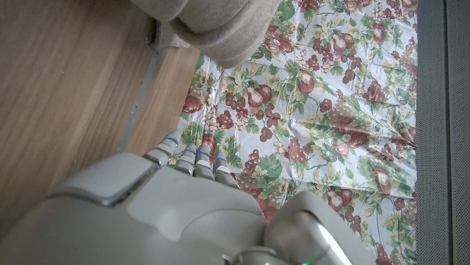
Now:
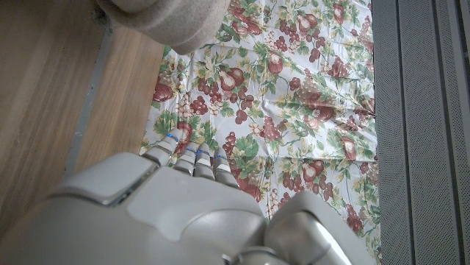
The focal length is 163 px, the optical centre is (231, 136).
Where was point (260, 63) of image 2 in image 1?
[290, 82]
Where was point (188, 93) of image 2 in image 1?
[215, 107]
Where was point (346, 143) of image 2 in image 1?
[379, 174]
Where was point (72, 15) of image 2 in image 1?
[130, 44]
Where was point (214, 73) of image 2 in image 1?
[242, 89]
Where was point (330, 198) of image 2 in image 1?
[356, 233]
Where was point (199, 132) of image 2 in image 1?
[223, 147]
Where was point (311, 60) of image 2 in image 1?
[345, 81]
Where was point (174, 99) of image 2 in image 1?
[202, 112]
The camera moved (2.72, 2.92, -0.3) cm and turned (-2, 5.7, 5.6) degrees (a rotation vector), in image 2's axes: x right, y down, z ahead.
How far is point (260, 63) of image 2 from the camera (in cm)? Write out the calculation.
Match in image 1: (290, 82)
Lens distortion: small, but non-square pixels can throw off triangulation
Estimated depth ≈ 58.2 cm
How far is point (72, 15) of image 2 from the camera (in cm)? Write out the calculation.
Match in image 1: (130, 44)
Lens distortion: small, but non-square pixels can throw off triangulation
Estimated depth ≈ 18.1 cm
